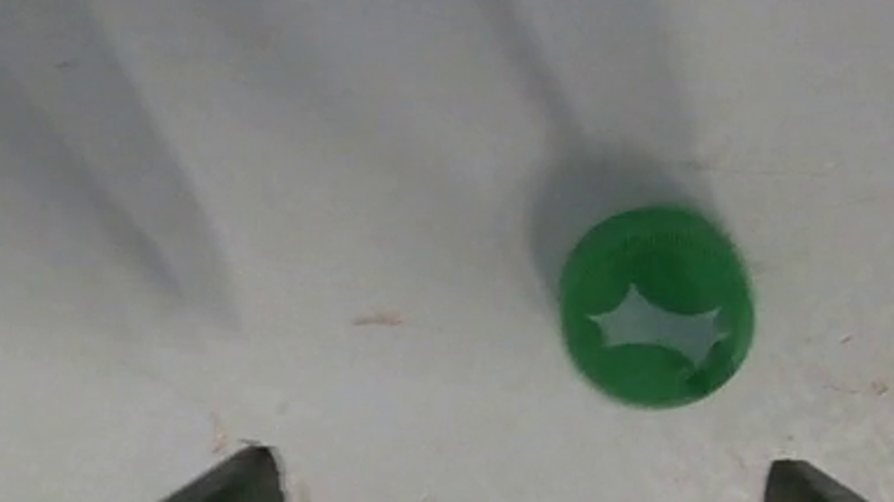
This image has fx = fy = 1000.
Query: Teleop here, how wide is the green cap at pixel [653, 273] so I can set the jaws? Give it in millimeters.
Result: 29 millimeters
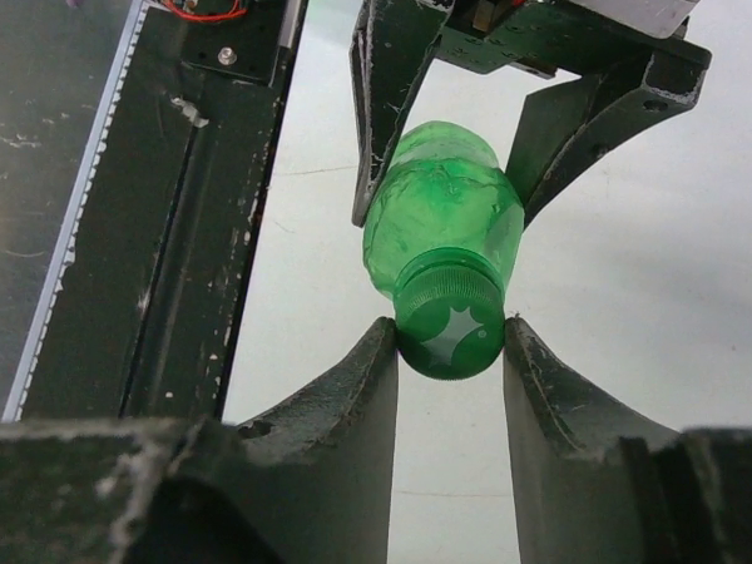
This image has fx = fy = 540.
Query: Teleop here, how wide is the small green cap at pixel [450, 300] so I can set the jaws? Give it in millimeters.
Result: 28 millimeters
